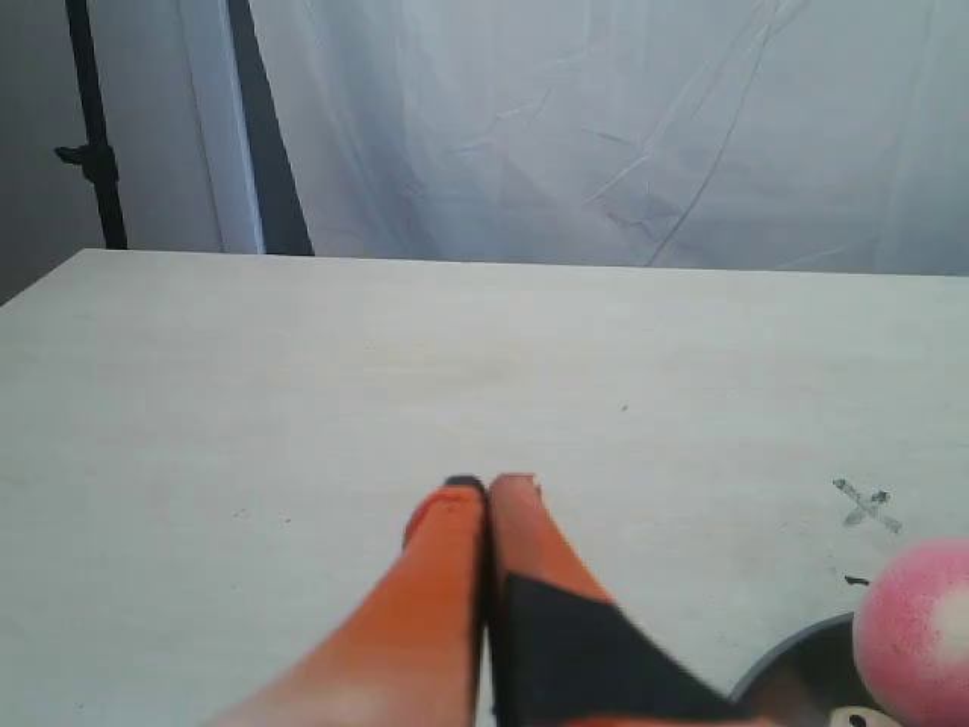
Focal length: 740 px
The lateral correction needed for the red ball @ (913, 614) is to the right.
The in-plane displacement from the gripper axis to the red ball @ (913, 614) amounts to 141 millimetres right and 104 millimetres down.
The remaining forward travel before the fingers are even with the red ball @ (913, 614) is 100 millimetres.
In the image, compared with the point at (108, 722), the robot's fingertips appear higher.
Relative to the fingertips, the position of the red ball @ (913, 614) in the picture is lower.
